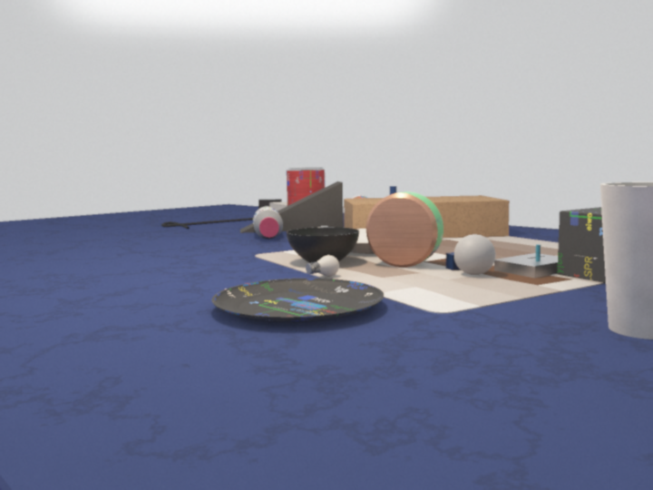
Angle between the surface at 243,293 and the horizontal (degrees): 20
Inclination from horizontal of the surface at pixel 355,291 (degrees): 19
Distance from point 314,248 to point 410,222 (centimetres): 11.2
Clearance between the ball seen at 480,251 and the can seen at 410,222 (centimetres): 2.7
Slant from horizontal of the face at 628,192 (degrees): 85
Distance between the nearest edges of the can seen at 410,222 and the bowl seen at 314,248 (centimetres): 1.1
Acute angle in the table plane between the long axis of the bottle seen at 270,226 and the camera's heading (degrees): 7
